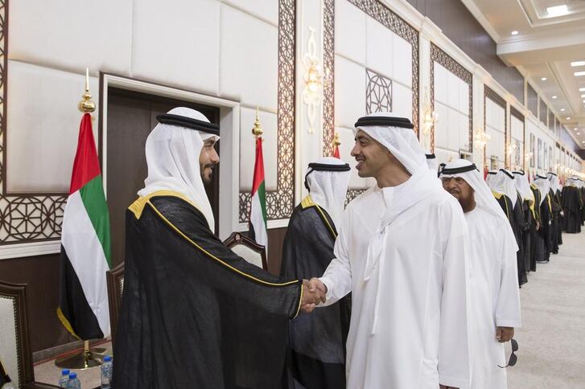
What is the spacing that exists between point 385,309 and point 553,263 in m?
8.19

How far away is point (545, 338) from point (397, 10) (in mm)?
4868

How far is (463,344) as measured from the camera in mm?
1561

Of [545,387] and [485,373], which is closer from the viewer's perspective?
[485,373]

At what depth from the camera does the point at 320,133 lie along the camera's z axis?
5165 millimetres

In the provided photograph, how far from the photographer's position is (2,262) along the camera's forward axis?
264 centimetres

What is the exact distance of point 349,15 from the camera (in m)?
5.75

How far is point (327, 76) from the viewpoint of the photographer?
5.32m

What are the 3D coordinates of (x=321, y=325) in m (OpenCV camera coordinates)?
(0.14, 0.63, 2.26)

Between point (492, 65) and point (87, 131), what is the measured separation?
12.0 m

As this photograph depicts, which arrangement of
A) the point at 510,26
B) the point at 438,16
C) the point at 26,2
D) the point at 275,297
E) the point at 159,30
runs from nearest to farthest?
the point at 275,297 → the point at 26,2 → the point at 159,30 → the point at 438,16 → the point at 510,26

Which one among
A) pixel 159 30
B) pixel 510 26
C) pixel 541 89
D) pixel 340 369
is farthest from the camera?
pixel 541 89

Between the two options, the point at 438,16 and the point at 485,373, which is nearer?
the point at 485,373

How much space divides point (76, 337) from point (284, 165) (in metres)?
2.51

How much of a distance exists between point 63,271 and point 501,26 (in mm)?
12008

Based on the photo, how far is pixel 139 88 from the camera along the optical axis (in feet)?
10.9

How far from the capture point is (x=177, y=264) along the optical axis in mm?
1615

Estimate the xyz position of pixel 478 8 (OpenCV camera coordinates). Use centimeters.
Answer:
(423, -424, 1046)

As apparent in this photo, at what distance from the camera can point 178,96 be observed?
11.9 ft

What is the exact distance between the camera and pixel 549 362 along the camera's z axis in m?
3.64

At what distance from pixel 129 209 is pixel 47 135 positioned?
1492mm

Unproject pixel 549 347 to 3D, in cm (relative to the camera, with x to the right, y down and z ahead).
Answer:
(221, 132, 399)
